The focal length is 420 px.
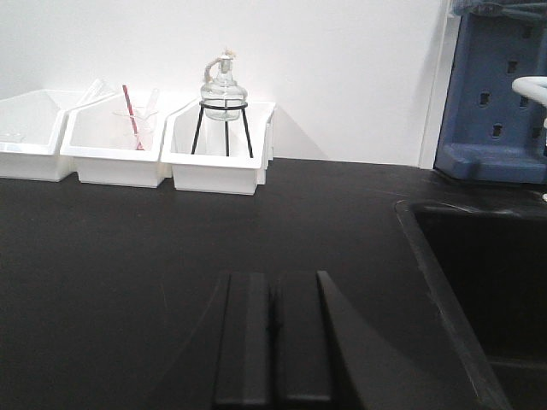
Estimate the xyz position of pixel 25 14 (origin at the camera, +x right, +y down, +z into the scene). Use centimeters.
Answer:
(-46.0, -33.0, 79.5)

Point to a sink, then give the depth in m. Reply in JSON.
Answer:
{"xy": [479, 283], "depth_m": 0.707}

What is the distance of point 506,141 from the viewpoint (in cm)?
83.8

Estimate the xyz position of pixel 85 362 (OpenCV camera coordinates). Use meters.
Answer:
(-0.156, 0.143, 0.357)

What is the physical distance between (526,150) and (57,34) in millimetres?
923

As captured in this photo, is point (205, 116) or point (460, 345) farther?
point (205, 116)

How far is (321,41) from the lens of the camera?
79.6 centimetres

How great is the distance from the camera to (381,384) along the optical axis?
71 millimetres

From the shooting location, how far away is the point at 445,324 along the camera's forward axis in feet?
1.402

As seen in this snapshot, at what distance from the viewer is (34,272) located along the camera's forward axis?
1.534ft

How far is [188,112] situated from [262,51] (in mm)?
190

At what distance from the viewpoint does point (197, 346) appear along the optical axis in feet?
0.280

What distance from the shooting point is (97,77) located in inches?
32.77

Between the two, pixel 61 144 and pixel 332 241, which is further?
pixel 61 144

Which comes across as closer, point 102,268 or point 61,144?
point 102,268

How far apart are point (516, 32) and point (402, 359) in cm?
84.6

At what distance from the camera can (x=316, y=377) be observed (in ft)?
0.261

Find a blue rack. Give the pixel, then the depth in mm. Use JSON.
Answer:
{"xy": [496, 112], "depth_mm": 816}
